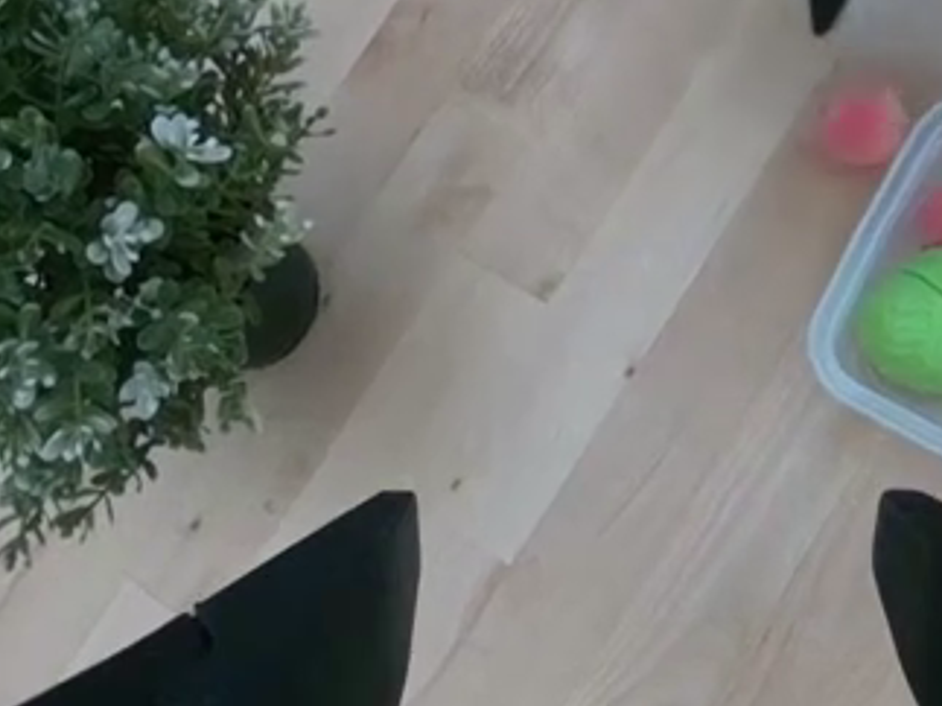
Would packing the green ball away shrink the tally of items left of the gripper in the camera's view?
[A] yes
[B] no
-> [B]
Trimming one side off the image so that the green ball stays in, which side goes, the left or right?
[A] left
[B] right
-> [A]
